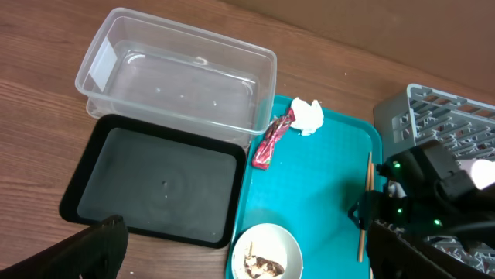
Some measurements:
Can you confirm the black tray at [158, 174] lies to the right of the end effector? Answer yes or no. no
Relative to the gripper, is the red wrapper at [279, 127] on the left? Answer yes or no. no
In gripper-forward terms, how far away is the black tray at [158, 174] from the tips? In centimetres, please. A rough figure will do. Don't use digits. thirty-one centimetres
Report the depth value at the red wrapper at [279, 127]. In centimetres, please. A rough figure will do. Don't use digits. fifty-one centimetres
